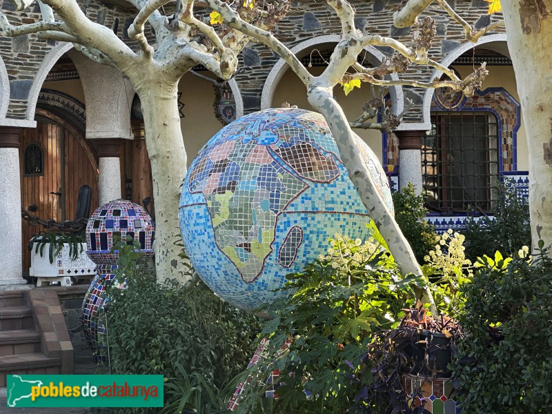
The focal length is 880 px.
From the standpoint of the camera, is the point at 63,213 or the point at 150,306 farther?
the point at 63,213

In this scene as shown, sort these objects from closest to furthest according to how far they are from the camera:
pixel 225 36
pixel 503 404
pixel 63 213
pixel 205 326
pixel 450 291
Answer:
pixel 503 404
pixel 450 291
pixel 205 326
pixel 225 36
pixel 63 213

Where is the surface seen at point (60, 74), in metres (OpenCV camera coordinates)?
(-3.75, -2.31, 15.27)

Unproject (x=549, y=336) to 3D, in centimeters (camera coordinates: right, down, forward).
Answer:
(116, 55, 371)

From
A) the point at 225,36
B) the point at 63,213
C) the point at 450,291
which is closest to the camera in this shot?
the point at 450,291

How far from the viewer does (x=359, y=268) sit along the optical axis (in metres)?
5.04

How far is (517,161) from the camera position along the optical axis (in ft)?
53.8

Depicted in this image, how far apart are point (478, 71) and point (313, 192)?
322 cm

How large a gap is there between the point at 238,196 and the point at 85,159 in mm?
11071

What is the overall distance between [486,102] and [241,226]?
12.3 meters

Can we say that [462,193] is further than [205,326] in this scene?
Yes

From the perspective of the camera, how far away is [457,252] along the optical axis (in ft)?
16.3

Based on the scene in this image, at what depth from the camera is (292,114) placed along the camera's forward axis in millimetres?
5785

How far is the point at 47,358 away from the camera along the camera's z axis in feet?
31.4

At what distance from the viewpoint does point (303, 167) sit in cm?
540

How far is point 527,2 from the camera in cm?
436

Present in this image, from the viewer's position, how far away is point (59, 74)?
1527cm

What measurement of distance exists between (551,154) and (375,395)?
148 cm

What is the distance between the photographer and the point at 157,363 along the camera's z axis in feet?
21.0

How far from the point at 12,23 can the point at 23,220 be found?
13.9 ft

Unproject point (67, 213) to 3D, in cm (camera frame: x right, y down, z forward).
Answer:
(-379, 12, 1597)

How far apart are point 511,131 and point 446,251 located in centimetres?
400

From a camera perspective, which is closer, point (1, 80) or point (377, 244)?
point (377, 244)
